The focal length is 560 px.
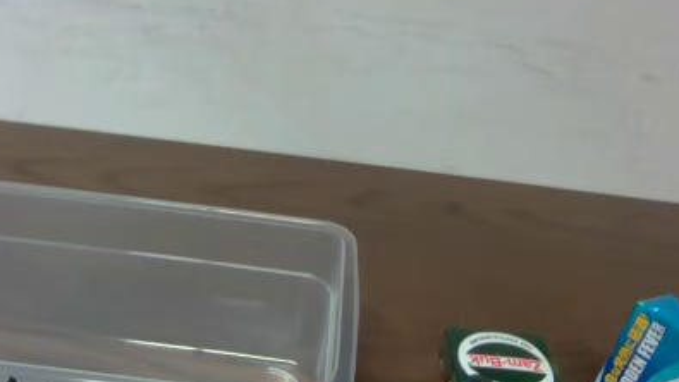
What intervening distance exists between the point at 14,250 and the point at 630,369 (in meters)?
0.332

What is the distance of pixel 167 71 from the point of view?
0.569 metres

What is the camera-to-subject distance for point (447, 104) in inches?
22.59

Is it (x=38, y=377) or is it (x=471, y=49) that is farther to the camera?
(x=471, y=49)

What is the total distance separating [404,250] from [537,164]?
21.8cm

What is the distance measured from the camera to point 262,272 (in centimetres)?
31.4

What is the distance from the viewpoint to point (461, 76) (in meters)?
0.560

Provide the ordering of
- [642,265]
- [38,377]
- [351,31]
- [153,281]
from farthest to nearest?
[351,31] > [642,265] > [153,281] > [38,377]

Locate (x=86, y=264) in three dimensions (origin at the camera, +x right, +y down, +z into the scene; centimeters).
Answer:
(-14.6, 4.2, 31.5)

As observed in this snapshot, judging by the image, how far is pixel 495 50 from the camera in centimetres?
54.7

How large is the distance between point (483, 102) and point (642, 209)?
206 millimetres

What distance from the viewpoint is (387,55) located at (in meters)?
0.552

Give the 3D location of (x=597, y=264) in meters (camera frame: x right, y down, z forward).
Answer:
(0.223, 0.064, 0.483)

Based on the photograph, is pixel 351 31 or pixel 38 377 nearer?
pixel 38 377

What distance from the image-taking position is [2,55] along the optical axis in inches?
22.71

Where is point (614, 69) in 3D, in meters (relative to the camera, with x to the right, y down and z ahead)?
(0.264, -0.115, 0.549)

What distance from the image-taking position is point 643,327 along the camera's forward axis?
0.259 m

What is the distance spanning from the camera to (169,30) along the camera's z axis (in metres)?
0.549

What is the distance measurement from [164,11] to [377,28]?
0.204m

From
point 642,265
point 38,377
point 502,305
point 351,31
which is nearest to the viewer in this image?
point 38,377

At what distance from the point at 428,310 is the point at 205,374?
165 millimetres

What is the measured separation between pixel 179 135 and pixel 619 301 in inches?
17.73

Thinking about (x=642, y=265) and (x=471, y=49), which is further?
(x=471, y=49)
